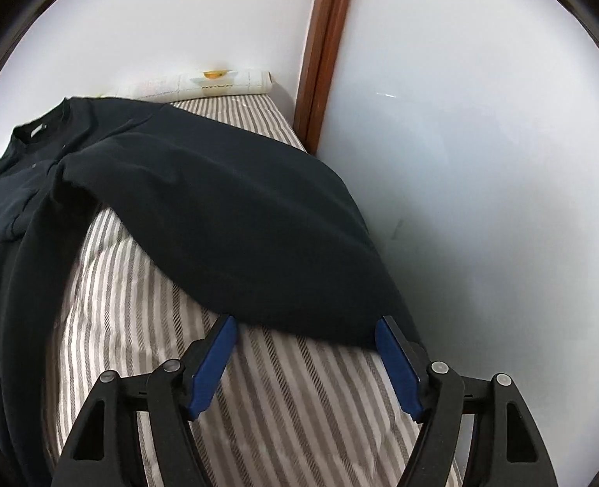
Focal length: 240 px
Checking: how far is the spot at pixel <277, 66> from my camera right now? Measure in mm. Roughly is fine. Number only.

364

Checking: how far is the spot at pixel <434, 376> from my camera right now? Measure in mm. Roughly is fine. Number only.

63

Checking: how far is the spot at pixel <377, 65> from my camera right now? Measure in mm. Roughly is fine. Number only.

231

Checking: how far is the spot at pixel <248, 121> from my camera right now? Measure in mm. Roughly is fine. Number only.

296

